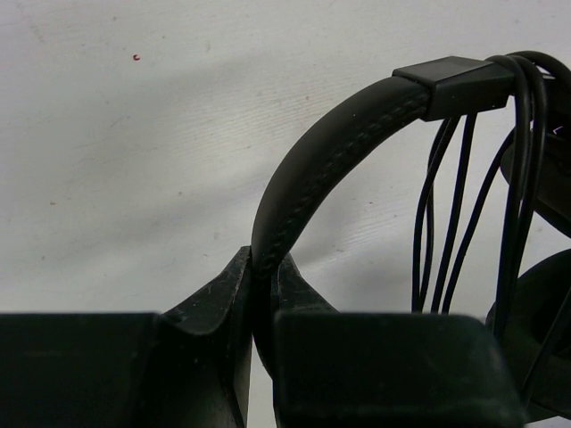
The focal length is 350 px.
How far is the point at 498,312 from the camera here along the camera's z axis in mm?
123

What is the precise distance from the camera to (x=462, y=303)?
35.3cm

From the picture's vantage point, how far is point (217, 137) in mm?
284

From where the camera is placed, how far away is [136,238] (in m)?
0.280

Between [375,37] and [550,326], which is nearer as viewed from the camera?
[550,326]

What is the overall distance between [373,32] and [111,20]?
0.211m

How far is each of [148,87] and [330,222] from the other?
0.185 metres

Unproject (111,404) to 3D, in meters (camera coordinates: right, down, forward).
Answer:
(-0.015, 0.016, 0.030)

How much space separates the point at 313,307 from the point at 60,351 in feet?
0.195

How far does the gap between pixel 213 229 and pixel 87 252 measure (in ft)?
0.326

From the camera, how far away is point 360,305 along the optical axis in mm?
330

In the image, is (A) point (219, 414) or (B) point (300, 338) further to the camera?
(A) point (219, 414)

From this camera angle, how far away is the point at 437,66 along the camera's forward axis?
10.3 centimetres

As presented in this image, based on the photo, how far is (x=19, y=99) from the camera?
0.824 feet

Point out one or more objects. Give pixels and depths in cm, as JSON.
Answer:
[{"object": "headband", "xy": [330, 152], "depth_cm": 9.7}]

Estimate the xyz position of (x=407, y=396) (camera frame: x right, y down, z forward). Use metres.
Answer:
(0.010, 0.015, 0.028)

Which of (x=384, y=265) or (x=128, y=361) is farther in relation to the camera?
(x=384, y=265)

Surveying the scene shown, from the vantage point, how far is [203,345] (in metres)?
0.048
